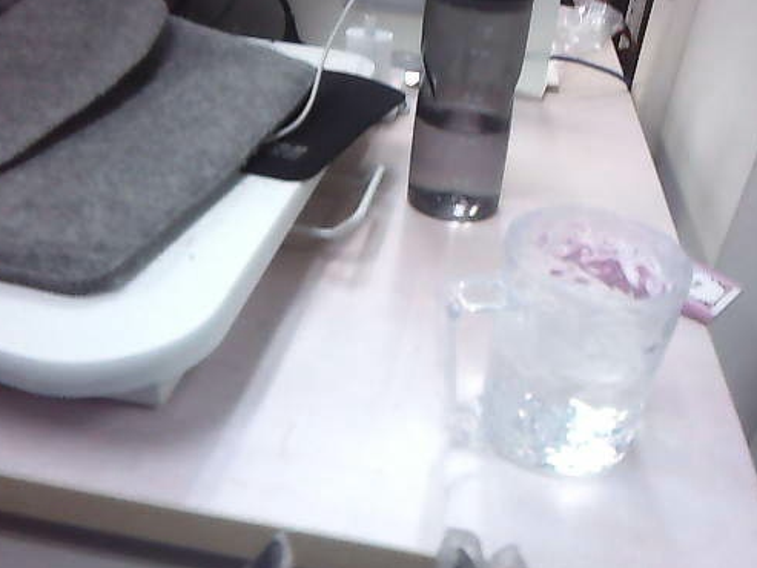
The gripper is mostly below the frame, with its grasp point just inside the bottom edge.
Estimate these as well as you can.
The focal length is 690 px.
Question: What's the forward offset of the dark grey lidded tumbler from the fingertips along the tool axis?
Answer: About 16.1 inches along the axis.

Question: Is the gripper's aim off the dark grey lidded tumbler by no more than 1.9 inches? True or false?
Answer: True

